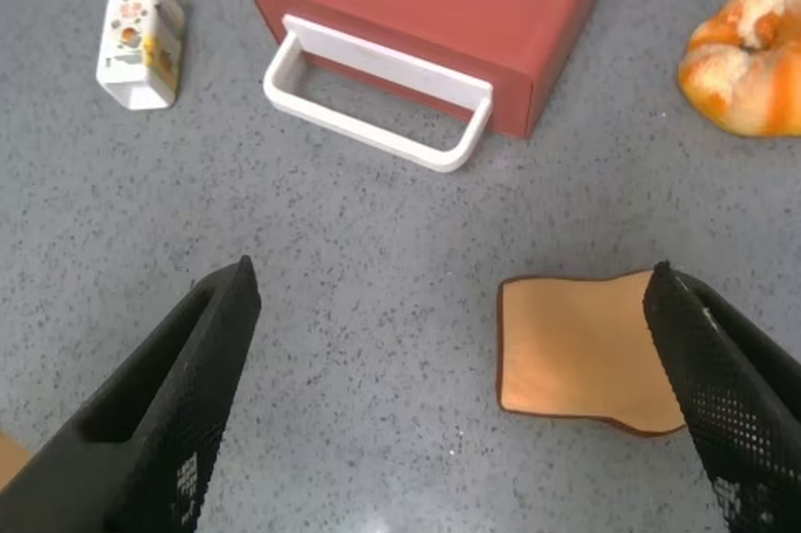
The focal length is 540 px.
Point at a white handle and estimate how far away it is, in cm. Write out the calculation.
Pixel: (316, 40)
Endpoints: (361, 139), (392, 50)
Size in pixels = √((392 − 361)² + (139 − 50)²) = 94 px
Physical size ≈ 5.8 cm
Distance = focal length × physical size ÷ size in pixels = 540 × 5.8 ÷ 94 = 33.3 cm
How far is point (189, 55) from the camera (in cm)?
42.5
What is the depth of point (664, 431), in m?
0.300
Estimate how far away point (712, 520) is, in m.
0.308
